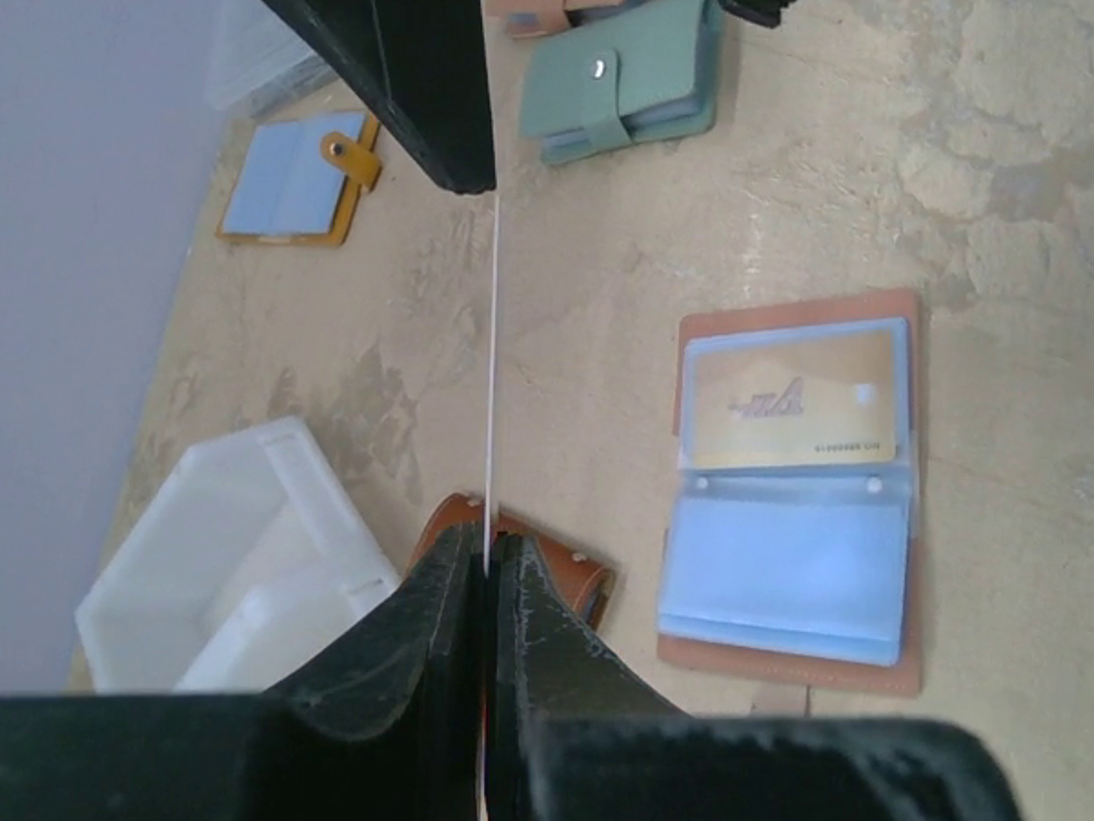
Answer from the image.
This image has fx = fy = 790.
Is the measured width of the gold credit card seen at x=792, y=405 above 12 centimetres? no
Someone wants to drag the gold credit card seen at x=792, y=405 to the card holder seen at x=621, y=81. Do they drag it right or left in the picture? left
